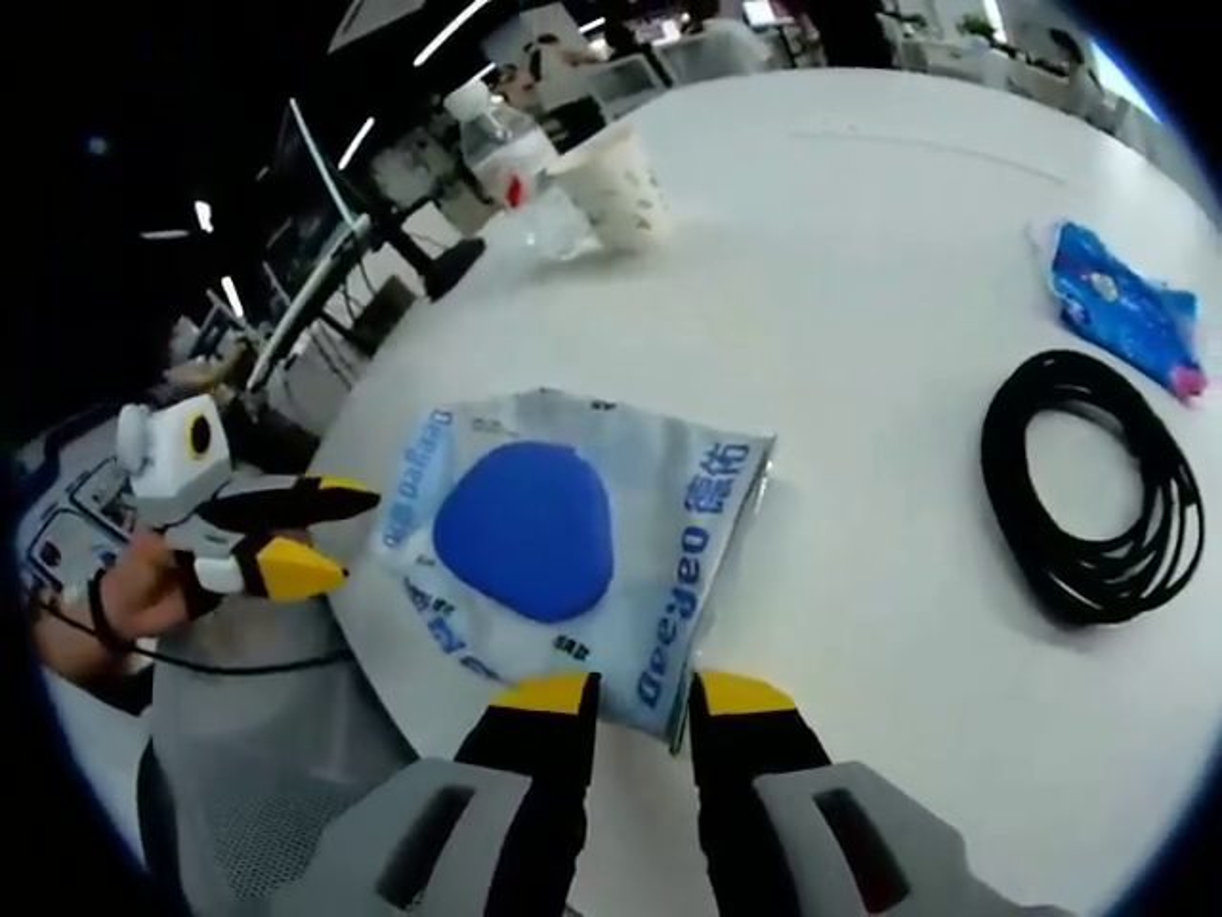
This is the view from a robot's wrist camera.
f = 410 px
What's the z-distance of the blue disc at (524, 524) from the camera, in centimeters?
16.6 centimeters
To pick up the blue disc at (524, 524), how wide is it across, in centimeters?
7.0 centimeters
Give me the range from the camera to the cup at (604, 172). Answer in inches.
7.6 inches
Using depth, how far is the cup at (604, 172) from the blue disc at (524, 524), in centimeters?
20.6 centimeters
